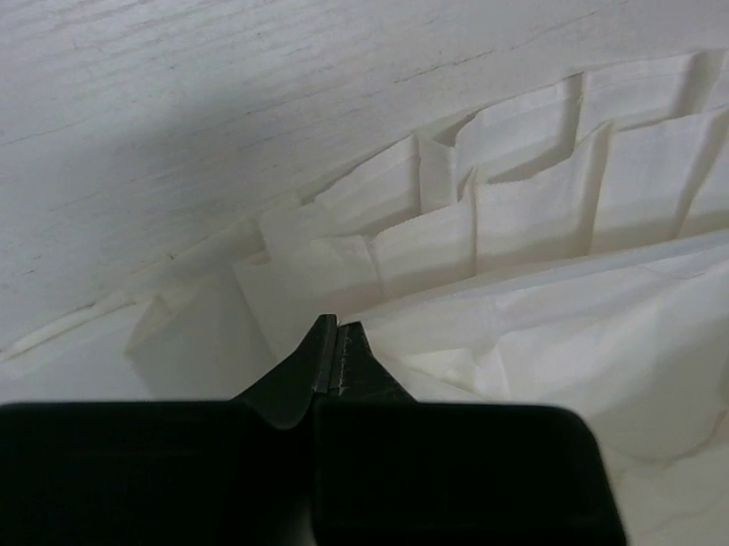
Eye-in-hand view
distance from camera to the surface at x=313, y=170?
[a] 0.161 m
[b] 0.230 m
[a] 0.161 m
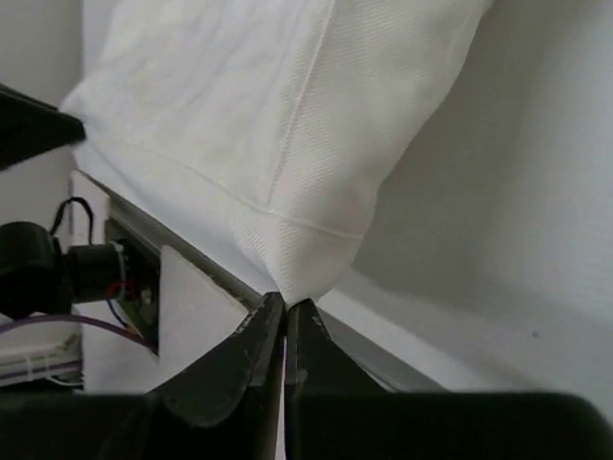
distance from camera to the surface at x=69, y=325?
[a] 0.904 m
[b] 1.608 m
[a] 0.904 m
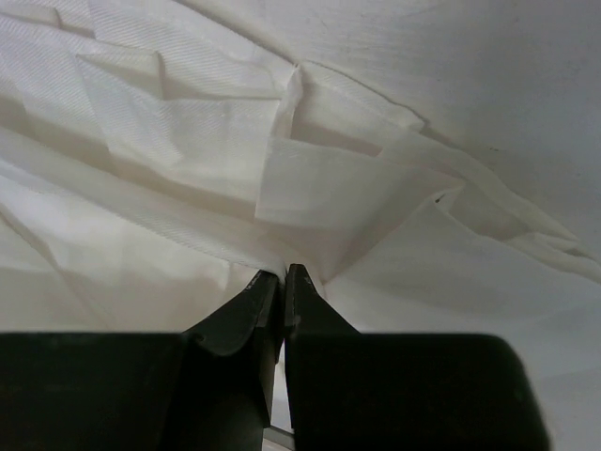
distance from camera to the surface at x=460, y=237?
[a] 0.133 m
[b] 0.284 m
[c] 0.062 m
[a] 0.133 m
